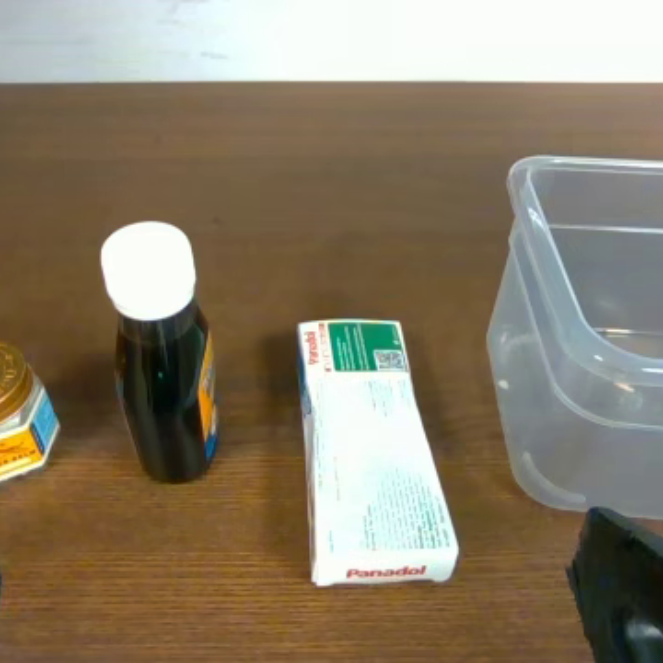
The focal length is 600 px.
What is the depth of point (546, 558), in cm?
23.9
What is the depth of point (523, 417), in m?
0.26
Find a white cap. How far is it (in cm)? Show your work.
Position in the image: (148, 258)
Endpoints: (148, 221), (148, 319)
Size in pixels = 319 - 221 = 98 px
Actual size: about 3.4 cm
Distance = focal length * actual size / size in pixels = 600 * 3.4 / 98 = 20.8 cm
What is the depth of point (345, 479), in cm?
23.2
